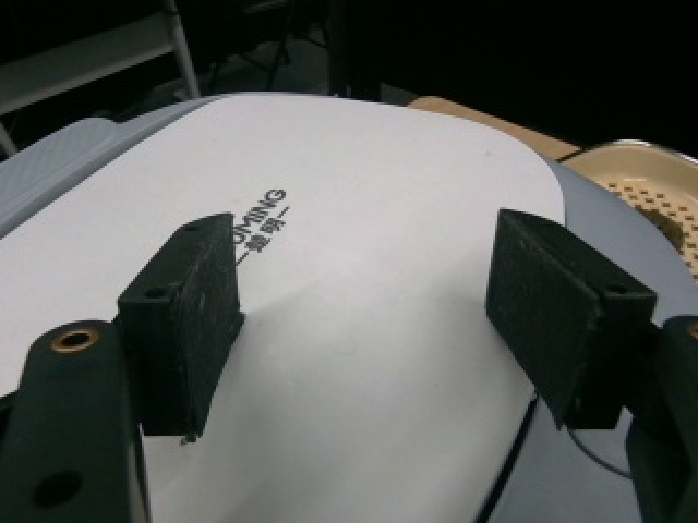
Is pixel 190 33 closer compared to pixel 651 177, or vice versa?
pixel 651 177

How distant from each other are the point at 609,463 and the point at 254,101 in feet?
0.549

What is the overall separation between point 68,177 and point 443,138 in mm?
131

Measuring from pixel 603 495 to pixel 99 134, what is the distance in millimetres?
192

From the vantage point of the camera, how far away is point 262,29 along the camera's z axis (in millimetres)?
2164

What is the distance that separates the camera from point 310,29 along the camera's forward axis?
7.063 ft

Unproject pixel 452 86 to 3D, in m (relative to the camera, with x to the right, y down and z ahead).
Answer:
(0.279, -0.474, 1.285)

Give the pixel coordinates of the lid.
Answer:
(352,271)

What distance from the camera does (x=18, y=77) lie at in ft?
5.169

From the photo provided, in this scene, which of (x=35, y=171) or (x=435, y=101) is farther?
(x=435, y=101)

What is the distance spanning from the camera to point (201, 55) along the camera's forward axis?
206.6 centimetres

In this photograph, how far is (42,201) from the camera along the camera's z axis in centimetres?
15.2

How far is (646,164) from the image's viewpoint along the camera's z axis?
37.6 centimetres

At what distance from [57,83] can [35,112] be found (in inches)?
10.64

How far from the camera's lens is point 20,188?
15.5 centimetres

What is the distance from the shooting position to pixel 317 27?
214.9 centimetres

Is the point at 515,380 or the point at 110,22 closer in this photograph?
the point at 515,380

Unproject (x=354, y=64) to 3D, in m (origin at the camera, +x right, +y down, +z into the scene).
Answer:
(0.016, -0.610, 1.462)
